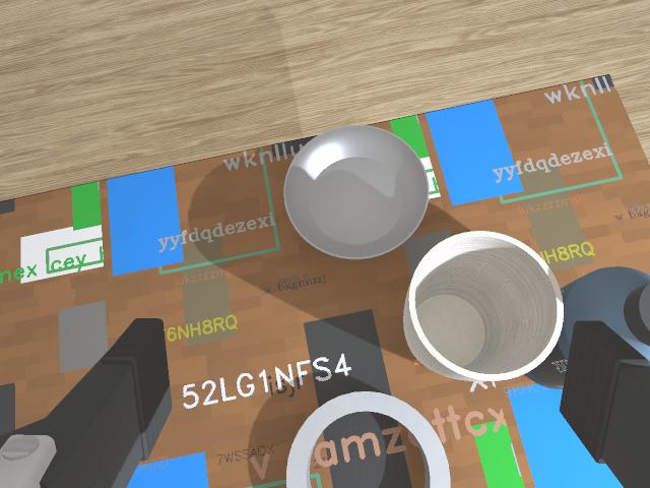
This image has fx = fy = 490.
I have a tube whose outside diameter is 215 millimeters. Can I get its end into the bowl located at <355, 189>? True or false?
false
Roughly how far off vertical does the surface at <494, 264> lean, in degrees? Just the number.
3
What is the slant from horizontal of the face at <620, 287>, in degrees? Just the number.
57
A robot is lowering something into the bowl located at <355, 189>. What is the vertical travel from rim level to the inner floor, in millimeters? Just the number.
20
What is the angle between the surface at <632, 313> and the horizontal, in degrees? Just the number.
90
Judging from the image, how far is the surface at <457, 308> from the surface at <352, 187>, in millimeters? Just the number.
118
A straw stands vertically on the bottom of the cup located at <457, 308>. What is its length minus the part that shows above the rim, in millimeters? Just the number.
110
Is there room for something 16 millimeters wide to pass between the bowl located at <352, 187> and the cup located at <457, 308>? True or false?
true
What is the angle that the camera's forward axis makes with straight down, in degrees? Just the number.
18
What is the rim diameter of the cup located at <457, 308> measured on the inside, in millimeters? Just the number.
67
